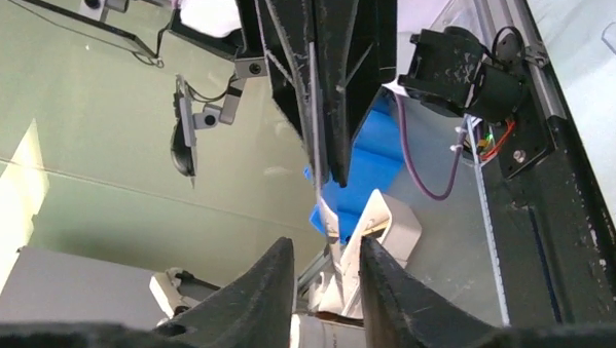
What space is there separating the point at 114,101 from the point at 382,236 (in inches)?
42.19

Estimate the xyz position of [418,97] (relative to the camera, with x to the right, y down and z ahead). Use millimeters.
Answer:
(128, -89, 512)

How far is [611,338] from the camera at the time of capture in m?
0.03

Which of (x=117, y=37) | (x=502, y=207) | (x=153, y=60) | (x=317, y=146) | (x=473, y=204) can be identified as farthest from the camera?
(x=153, y=60)

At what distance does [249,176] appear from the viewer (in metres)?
1.62

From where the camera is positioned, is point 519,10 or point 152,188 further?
point 152,188

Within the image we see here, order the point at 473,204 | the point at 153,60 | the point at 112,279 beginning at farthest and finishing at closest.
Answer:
the point at 112,279
the point at 153,60
the point at 473,204

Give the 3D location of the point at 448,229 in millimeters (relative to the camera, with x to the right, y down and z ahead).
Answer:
(193, 76, 595)

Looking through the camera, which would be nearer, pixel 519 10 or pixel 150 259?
pixel 519 10

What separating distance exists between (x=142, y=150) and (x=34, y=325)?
1.59 m

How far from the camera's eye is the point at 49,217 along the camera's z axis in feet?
5.88

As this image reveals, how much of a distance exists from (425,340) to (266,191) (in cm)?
161.9

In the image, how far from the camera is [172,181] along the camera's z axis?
5.350ft

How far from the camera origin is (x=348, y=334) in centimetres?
60.3

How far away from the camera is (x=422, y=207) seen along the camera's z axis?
0.68m

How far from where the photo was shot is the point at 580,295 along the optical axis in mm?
379

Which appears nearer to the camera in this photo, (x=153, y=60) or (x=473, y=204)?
(x=473, y=204)

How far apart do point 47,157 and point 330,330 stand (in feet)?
4.44

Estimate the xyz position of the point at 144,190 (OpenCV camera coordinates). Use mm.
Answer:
(-604, 63, 1665)

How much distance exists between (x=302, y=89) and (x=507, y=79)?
1.404 feet

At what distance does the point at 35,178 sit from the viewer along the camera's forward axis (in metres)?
1.62

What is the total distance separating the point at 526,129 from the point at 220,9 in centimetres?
35.7

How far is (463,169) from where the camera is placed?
60.3 centimetres
